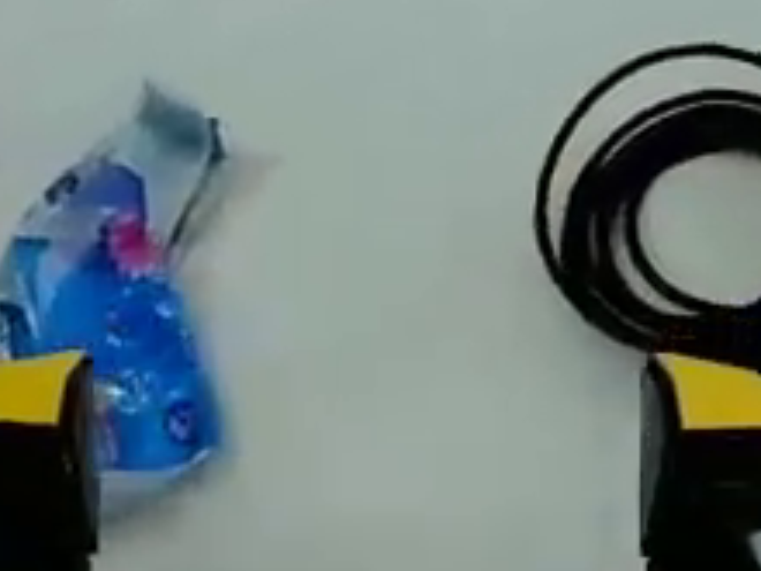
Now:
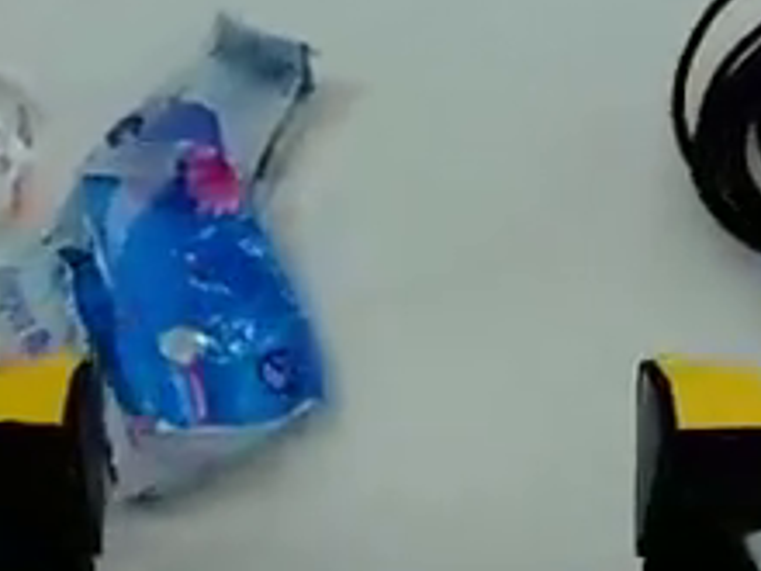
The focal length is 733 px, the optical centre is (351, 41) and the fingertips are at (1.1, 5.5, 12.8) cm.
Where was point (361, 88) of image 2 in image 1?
[276, 159]
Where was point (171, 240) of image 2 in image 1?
[94, 299]
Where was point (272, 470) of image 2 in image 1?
[172, 514]
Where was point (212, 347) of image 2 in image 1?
[124, 399]
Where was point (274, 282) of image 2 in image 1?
[181, 341]
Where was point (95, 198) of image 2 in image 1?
[25, 259]
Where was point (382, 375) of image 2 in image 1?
[278, 428]
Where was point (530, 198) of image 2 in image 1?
[415, 275]
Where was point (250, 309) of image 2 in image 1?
[158, 365]
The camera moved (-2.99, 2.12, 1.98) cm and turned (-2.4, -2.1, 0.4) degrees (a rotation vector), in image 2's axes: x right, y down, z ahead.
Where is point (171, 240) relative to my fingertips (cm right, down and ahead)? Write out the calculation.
Match in image 1: (94, 299)
Lens distortion: too large to triangulate
Estimated depth ~ 29.2 cm
Right of the camera ~ -7.5 cm
Down from the camera ~ 8.3 cm
Offset = (right, down, depth) - fingertips = (-7.5, 8.3, 29.2) - (1.1, 5.5, 12.8) = (-8.6, 2.8, 16.4) cm
Between the fingers? no
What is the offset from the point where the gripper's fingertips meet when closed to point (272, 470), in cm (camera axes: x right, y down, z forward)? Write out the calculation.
Match in image 1: (172, 514)
Lens distortion: too large to triangulate
Estimated depth ~ 22.4 cm
Right of the camera ~ -2.8 cm
Down from the camera ~ 15.0 cm
Offset = (right, down, depth) - fingertips = (-2.8, 15.0, 22.4) - (1.1, 5.5, 12.8) = (-3.9, 9.5, 9.6) cm
Between the fingers? no
